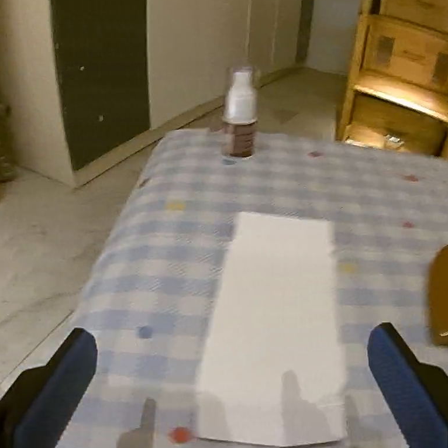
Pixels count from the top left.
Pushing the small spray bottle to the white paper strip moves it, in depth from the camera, closer
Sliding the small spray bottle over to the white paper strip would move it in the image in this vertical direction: down.
